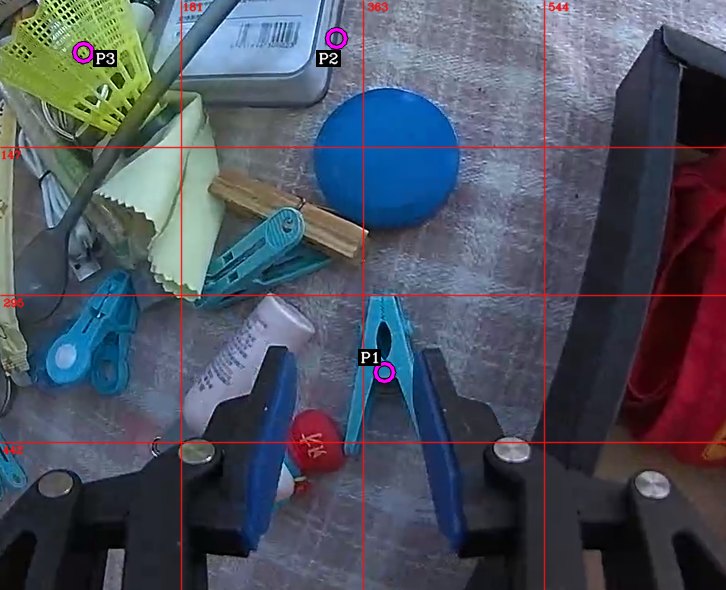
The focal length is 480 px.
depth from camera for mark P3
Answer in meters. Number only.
0.122
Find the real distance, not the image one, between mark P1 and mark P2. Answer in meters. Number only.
0.128
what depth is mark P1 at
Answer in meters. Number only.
0.150
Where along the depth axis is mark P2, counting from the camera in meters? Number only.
0.170
